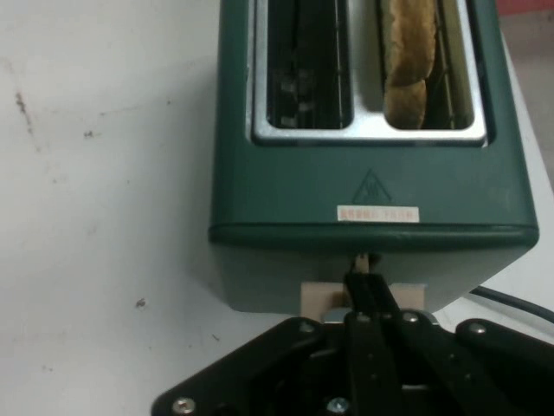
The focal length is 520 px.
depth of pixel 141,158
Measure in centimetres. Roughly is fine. It's roughly 39 centimeters from the lens.
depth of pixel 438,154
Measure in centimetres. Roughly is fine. It's roughly 21 centimeters from the lens.
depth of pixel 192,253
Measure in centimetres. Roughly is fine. It's roughly 36 centimeters from the lens.
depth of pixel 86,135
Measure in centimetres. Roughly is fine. It's roughly 39 centimeters from the lens.
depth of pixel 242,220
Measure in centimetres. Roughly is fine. It's roughly 20 centimeters from the lens.
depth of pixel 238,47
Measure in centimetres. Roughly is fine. It's roughly 22 centimeters from the lens.
